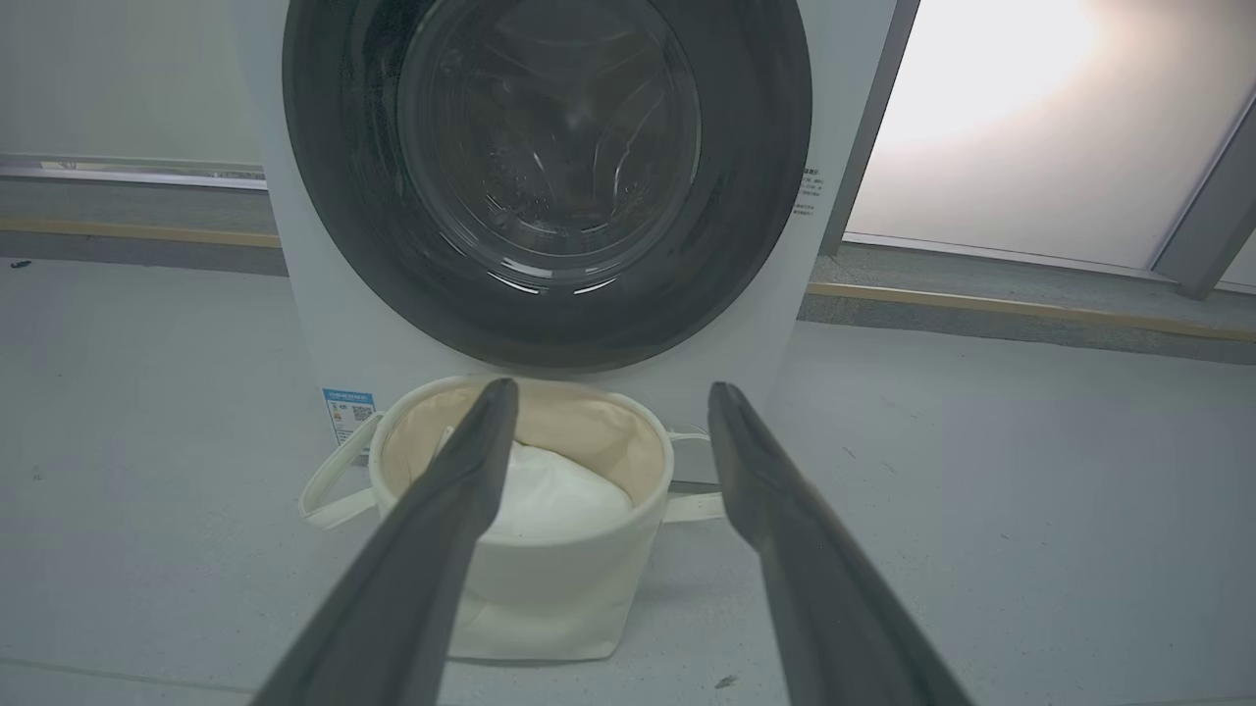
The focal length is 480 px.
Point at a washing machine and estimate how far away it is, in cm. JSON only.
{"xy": [555, 163], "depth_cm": 54.2}
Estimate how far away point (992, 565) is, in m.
0.69
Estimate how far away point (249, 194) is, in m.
1.40
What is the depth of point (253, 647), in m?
0.51
